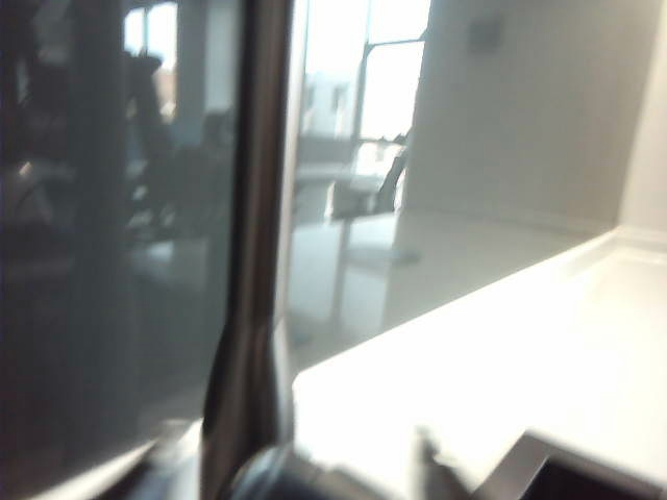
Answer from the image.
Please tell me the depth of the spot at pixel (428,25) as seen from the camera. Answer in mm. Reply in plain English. Seen from the camera, the spot at pixel (428,25) lies at a depth of 395 mm.
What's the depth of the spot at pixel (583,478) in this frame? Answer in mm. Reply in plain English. Along the camera's viewing axis, the spot at pixel (583,478) is 345 mm out.
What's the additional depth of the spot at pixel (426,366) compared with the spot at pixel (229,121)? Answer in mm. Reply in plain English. The spot at pixel (426,366) is more remote from the camera than the spot at pixel (229,121) by 247 mm.
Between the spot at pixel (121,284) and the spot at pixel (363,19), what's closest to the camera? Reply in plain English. Comparing how far the spot at pixel (121,284) and the spot at pixel (363,19) are from the camera, the nearer is the spot at pixel (121,284).
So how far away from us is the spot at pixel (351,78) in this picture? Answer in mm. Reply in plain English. The spot at pixel (351,78) sits 330 mm from the camera.
